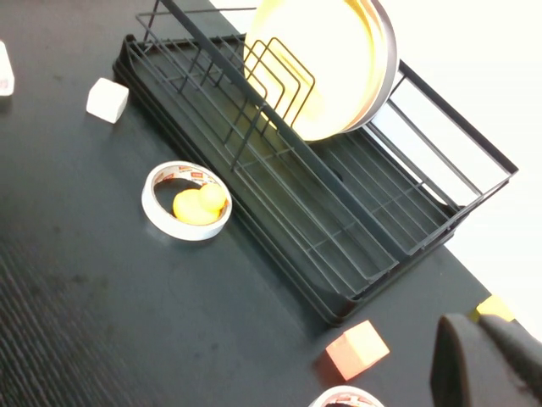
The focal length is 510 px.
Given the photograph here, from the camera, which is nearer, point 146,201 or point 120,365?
point 120,365

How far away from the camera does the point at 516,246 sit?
685mm

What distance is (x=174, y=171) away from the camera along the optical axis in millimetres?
557

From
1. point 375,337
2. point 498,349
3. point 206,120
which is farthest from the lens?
point 206,120

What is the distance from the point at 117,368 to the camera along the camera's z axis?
41.5cm

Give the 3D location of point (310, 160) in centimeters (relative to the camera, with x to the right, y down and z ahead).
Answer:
(3.9, -5.1, 48.9)

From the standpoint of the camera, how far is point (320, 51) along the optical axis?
0.661 meters

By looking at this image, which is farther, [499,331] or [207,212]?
[207,212]

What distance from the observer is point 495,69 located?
64.6 cm

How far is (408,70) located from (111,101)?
40.3 centimetres

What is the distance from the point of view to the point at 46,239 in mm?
456

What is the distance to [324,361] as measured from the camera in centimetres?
50.9

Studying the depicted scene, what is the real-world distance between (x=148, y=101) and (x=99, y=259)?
229 mm

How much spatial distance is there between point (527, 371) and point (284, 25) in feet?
2.121

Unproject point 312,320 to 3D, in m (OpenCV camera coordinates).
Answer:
(0.045, 0.110, 0.534)

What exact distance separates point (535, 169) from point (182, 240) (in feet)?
1.453

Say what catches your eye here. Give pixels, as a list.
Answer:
- rack (356, 229)

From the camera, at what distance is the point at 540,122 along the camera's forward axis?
2.059ft
